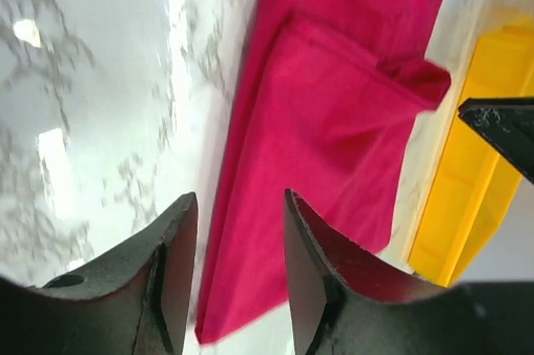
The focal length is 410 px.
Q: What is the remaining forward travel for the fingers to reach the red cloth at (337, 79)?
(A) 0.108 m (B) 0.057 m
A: A
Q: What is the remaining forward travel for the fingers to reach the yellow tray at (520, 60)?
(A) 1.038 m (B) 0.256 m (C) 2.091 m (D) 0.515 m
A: B
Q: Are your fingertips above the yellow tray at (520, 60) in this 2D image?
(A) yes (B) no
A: B
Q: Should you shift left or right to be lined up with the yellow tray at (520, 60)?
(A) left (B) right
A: B
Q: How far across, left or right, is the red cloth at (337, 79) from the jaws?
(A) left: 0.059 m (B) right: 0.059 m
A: B
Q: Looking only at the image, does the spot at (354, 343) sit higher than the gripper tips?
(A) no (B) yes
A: A
